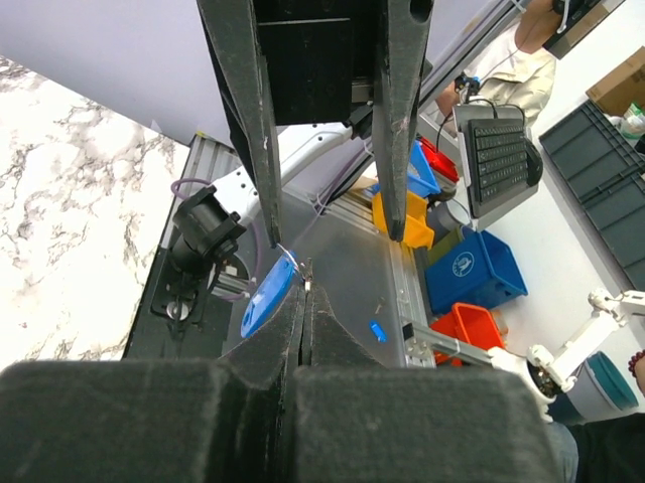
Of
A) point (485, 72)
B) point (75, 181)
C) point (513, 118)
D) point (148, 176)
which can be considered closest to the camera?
point (75, 181)

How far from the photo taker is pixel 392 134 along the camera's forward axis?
0.465ft

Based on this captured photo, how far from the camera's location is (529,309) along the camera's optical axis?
2286 mm

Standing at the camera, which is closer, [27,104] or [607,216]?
[27,104]

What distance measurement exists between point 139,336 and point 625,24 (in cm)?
306.5

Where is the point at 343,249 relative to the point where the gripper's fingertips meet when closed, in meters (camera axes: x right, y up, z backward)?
(0.046, 0.013, -0.717)

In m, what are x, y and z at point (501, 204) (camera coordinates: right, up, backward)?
(0.306, 0.072, -0.683)

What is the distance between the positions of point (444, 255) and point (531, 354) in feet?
5.63

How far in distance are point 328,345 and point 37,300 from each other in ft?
1.65

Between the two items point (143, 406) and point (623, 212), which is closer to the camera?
point (143, 406)

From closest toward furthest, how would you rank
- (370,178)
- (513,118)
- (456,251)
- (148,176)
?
(148,176) → (513,118) → (370,178) → (456,251)

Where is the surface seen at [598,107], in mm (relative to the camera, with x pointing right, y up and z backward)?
(1607, 821, -2299)

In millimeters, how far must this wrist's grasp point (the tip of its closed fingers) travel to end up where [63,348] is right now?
429

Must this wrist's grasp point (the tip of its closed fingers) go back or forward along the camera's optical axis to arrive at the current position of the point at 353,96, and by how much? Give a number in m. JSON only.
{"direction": "forward", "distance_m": 0.042}

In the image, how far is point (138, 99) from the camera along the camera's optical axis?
71.6cm

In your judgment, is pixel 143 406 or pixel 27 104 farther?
pixel 27 104

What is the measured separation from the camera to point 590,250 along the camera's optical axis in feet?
6.95

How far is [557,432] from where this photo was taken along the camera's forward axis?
869 millimetres

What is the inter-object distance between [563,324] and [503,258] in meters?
0.50

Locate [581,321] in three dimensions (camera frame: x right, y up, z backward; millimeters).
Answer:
(1329, -391, -2030)

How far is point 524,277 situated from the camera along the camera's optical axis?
238.5 cm

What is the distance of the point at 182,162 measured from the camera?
28.46 inches

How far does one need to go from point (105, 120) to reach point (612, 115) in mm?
2684

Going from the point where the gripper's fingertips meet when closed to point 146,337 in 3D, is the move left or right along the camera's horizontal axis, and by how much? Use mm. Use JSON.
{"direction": "left", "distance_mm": 226}

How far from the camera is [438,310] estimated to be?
234.5 cm

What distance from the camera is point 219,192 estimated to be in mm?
506

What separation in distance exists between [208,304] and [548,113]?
276.0 cm
